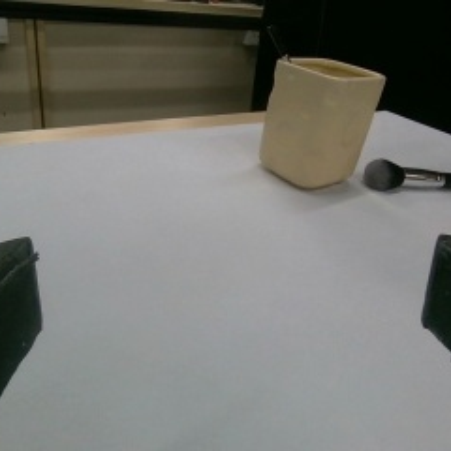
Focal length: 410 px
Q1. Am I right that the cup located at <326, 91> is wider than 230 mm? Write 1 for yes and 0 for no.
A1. 0

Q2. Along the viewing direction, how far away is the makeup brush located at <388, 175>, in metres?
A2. From the lens, the makeup brush located at <388, 175> is about 0.411 m away.

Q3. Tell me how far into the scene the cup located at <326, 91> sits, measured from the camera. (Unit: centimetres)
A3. Measured from the camera, the cup located at <326, 91> is 34.5 cm away.

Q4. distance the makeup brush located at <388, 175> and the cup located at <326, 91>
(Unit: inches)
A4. Measured in 3D, the distance from the makeup brush located at <388, 175> to the cup located at <326, 91> is 4.9 in.

